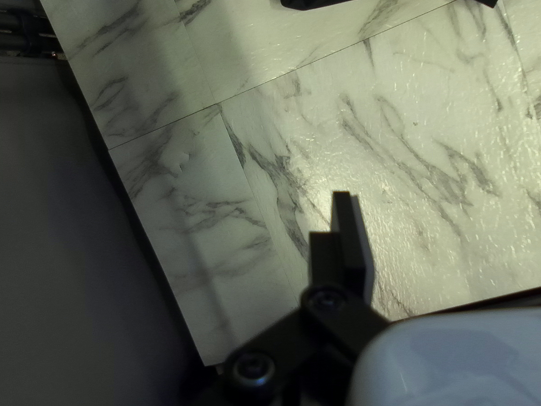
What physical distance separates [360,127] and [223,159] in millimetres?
161

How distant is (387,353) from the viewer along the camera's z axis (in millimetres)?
71

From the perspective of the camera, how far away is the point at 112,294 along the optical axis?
1.812ft

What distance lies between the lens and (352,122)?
0.50m

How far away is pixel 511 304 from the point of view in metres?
0.50

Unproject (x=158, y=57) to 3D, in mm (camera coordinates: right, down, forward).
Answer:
(-126, -164, 538)

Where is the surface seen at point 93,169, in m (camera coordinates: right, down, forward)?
(-0.218, -0.041, 0.591)

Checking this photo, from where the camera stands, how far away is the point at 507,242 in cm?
48.1

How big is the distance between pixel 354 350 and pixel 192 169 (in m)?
0.49

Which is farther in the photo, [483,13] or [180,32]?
[180,32]

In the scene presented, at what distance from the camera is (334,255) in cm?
12.0

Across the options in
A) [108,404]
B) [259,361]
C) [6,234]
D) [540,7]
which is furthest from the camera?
[108,404]

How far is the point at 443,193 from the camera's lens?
487mm

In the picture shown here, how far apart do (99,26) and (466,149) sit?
43.0cm

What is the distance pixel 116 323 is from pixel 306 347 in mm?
493

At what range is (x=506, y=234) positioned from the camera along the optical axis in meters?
0.48

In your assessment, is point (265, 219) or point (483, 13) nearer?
point (483, 13)

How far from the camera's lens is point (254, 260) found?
1.864ft

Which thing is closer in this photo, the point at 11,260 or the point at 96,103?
the point at 11,260

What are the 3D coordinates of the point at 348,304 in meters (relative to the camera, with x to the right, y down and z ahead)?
(0.017, 0.022, 0.099)

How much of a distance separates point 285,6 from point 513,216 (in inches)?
12.57

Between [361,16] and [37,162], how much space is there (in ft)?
1.23

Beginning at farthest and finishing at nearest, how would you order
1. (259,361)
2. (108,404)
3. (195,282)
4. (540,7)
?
(195,282), (108,404), (540,7), (259,361)
